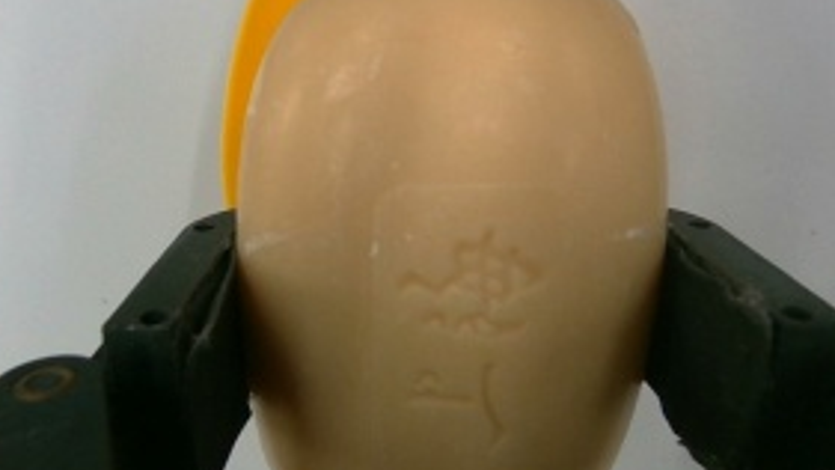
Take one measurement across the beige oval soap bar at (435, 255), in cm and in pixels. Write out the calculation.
Physical size: about 5.5 cm
Edge pixels: (239, 255), (661, 255)
Size in pixels = 661 - 239 = 422 px
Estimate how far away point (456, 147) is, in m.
0.07
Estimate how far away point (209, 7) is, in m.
0.22
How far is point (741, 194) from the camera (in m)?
0.19
